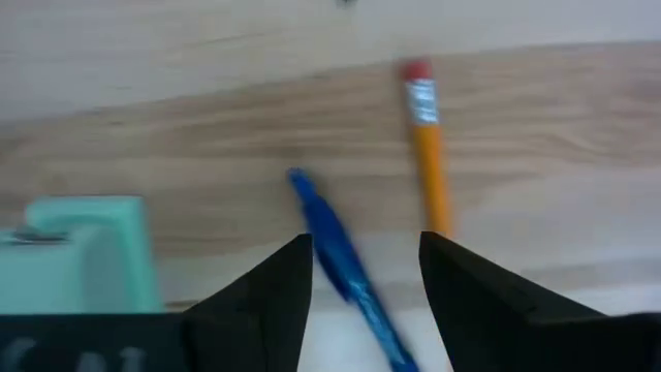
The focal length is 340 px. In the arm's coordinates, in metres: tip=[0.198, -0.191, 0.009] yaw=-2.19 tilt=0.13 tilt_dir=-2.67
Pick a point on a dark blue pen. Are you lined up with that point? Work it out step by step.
Dark blue pen: pixel (334, 248)
Where the gripper would land: (354, 218)
Offset right in the picture ≈ -0.009 m
Offset up in the picture ≈ -0.009 m
Picture right, in the arm's axes = (cos(yaw), sin(yaw)) = (cos(-2.19), sin(-2.19)) = (-0.580, -0.814)
Picture up, in the arm's axes = (-sin(yaw), cos(yaw)) = (0.814, -0.580)
Move = offset right · picture right + offset up · picture up = -0.009 · (-0.580, -0.814) + (-0.009) · (0.814, -0.580) = (-0.002, 0.013) m
New position = tip + move = (0.198, -0.191) + (-0.002, 0.013) = (0.196, -0.178) m
Length of the move = √((-0.002)² + 0.013²) = 0.013 m
Lined up (within 0.02 m)? 0.013 < 0.02, so yes
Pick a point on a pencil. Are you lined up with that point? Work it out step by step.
Pencil: pixel (418, 76)
Where the gripper would land: (354, 218)
Offset right in the picture ≈ 0.020 m
Offset up in the picture ≈ 0.051 m
Picture right, in the arm's axes = (cos(yaw), sin(yaw)) = (cos(-2.19), sin(-2.19)) = (-0.580, -0.814)
Picture up, in the arm's axes = (-sin(yaw), cos(yaw)) = (0.814, -0.580)
Move = offset right · picture right + offset up · picture up = 0.020 · (-0.580, -0.814) + 0.051 · (0.814, -0.580) = (0.030, -0.046) m
New position = tip + move = (0.198, -0.191) + (0.030, -0.046) = (0.228, -0.237) m
Length of the move = √(0.030² + (-0.046)²) = 0.055 m
Lined up (within 0.02 m)? 0.055 ≥ 0.02, so no
